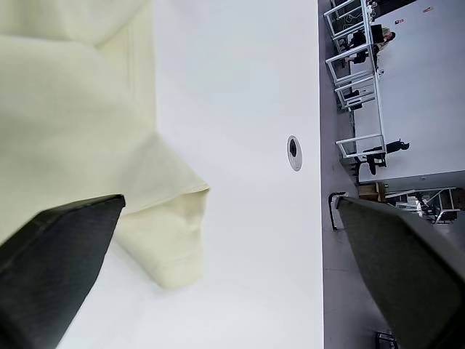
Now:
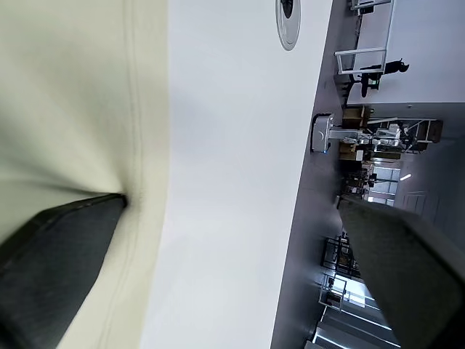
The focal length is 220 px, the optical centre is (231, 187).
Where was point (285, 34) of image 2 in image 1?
[294, 164]
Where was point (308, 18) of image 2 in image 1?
[306, 151]
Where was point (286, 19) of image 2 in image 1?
[294, 158]
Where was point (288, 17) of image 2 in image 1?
[294, 156]
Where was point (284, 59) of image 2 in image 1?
[296, 176]
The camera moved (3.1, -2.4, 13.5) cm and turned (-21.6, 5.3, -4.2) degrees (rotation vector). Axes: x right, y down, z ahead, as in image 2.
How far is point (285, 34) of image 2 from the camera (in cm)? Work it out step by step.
Same point in image 1: (294, 164)
Lens distortion: small
Corrected for the turn = (294, 164) rotated by (21.6, -5.3, 4.2) degrees = (283, 79)
Parallax in y = 79 - 34 = 45 px
Pixels from centre = 79 - 187 = -108 px
Depth = (focal length * move down - pixels from centre * move ahead) / parallax = (220 * (-2.4) - (-108) * 13.5) / 45 = (-528 - (-1458)) / 45 = 930 / 45 = 20.7 cm
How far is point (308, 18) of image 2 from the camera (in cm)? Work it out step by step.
Same point in image 1: (306, 151)
Lens distortion: small
Corrected for the turn = (306, 151) rotated by (21.6, -5.3, 4.2) degrees = (299, 64)
Parallax in y = 64 - 18 = 46 px
Pixels from centre = 64 - 187 = -123 px
Depth = (focal length * move down - pixels from centre * move ahead) / parallax = (220 * (-2.4) - (-123) * 13.5) / 46 = (-528 - (-1660.5)) / 46 = 1132.5 / 46 = 24.6 cm
